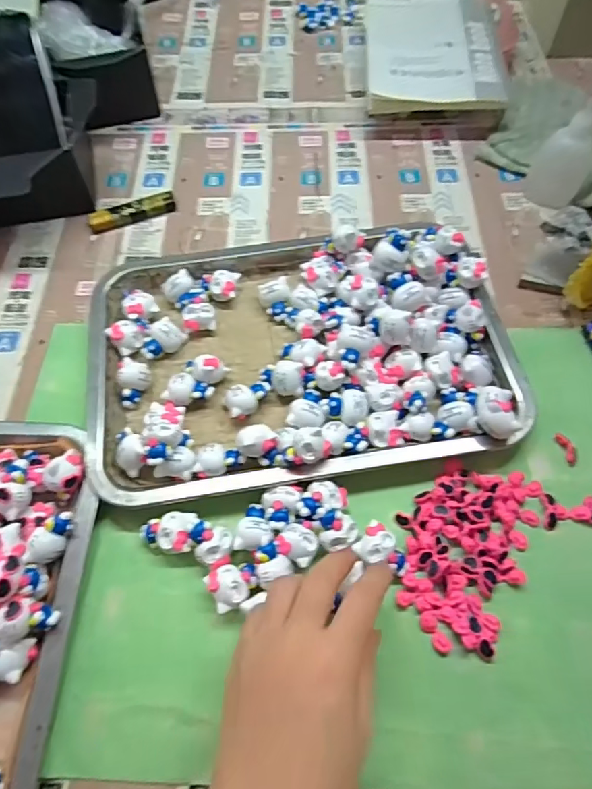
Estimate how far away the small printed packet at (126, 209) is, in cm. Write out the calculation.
Opposite edges: (88, 225), (174, 200)
Physical span ≈ 8.4 cm
Span in the image = √((174 − 88)² + (225 − 200)²) = 90 px
Focal length ≈ 520 px
Distance from the camera = focal length × physical span ÷ span in the image = 520 × 8.4 ÷ 90 = 48.5 cm
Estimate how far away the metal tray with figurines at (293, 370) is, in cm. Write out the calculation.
Opposite edges: (87, 398), (509, 336)
Physical span ≈ 32.1 cm
Span in the image = √((509 − 87)² + (398 − 336)²) = 427 px
Distance from the camera = focal length × physical span ÷ span in the image = 520 × 32.1 ÷ 427 = 39.1 cm
